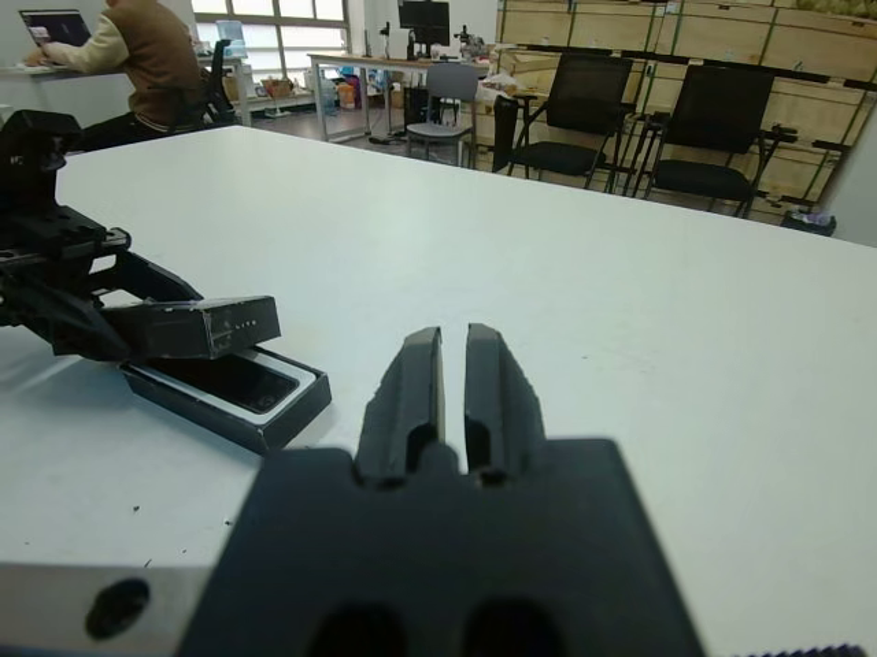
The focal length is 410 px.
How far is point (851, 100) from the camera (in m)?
1.893
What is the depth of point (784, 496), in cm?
20.5
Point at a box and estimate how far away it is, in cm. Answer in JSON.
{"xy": [276, 418], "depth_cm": 19.9}
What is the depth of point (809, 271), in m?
0.446
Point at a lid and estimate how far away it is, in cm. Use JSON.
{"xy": [193, 327], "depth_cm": 20.6}
